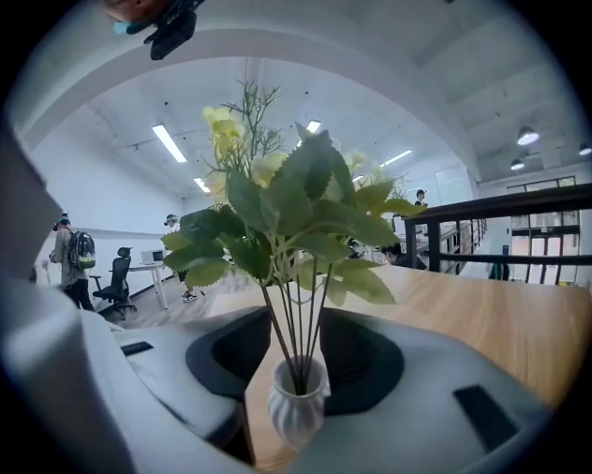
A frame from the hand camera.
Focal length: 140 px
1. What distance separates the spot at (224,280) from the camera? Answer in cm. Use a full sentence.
Seen from the camera, the spot at (224,280) lies at a depth of 335 cm.
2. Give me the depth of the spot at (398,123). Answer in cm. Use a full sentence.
The distance between the lens and the spot at (398,123) is 256 cm.
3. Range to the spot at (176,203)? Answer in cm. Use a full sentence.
Along the camera's viewing axis, the spot at (176,203) is 417 cm out.
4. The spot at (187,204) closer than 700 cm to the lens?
yes
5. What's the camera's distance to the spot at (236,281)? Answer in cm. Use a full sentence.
The spot at (236,281) sits 323 cm from the camera.
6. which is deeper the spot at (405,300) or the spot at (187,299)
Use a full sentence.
Comparing how far the spot at (405,300) and the spot at (187,299) are from the camera, the farther is the spot at (187,299).
